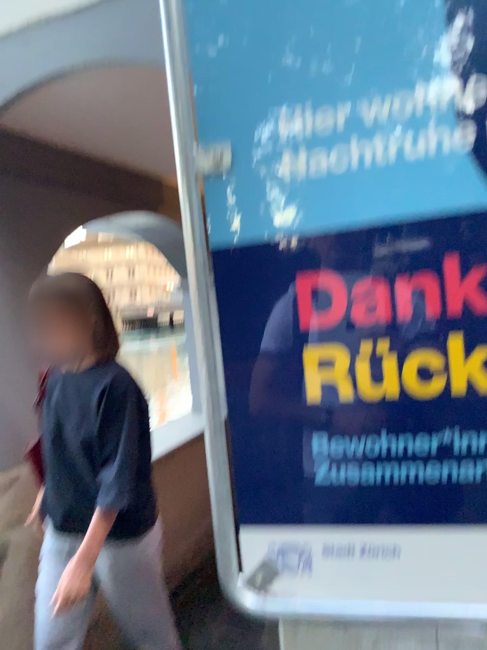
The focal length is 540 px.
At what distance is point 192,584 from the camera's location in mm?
3082

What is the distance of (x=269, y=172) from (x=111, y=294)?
7.79 feet

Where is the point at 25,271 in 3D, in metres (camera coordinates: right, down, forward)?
(-0.88, -0.19, 2.19)

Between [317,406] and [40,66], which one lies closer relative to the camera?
[317,406]

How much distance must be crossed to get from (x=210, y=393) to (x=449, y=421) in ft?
1.01

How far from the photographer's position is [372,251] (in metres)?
0.69

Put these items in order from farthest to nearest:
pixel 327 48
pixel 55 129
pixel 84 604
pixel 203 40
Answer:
pixel 55 129 > pixel 84 604 > pixel 203 40 > pixel 327 48

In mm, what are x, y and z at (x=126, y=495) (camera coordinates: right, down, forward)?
(-309, 474, 1447)

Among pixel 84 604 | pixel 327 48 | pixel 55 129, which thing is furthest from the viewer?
pixel 55 129

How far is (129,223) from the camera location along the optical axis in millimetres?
2859

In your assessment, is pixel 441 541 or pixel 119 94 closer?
pixel 441 541

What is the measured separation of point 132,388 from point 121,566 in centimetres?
53

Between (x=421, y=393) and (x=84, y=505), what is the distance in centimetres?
122

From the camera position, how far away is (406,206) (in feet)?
2.22

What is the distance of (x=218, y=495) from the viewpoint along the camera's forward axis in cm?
74

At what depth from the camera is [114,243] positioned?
2.86m

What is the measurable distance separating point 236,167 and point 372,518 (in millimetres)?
497

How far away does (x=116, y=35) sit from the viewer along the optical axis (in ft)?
5.03

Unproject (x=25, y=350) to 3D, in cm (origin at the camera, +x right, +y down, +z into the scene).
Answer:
(-86, 13, 215)

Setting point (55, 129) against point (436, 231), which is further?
point (55, 129)

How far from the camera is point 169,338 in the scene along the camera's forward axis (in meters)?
3.78

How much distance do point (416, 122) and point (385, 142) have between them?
0.04 meters

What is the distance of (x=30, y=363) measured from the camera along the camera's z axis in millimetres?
2148
